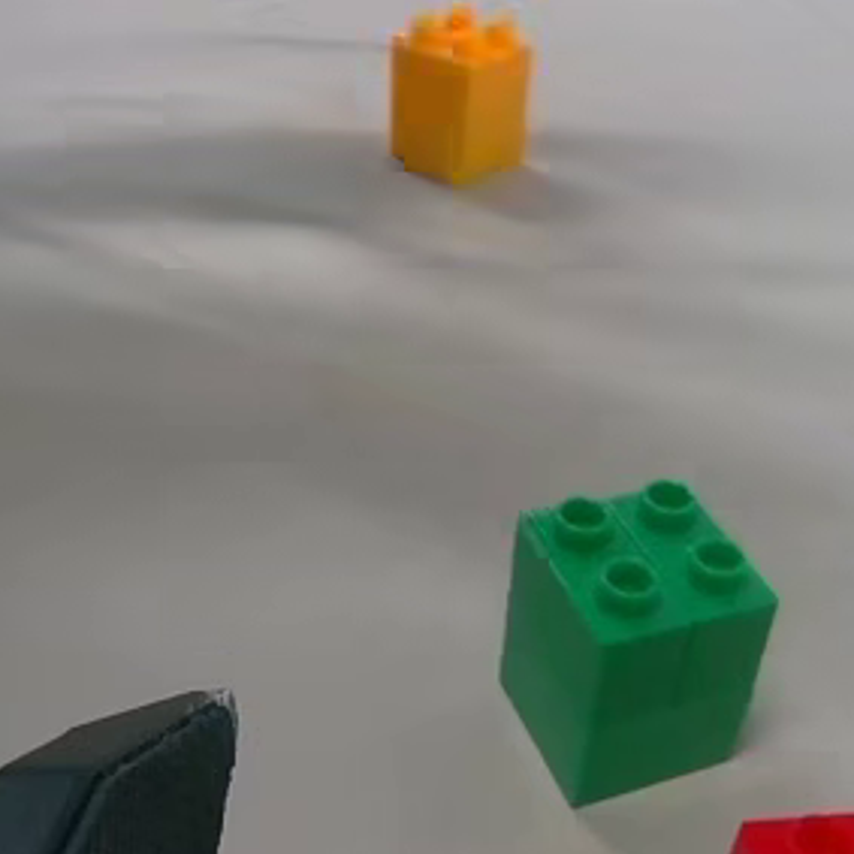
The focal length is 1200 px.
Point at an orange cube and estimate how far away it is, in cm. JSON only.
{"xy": [460, 95], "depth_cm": 32.8}
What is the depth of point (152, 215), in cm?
32.0
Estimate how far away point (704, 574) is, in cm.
17.7
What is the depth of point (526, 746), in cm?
20.2
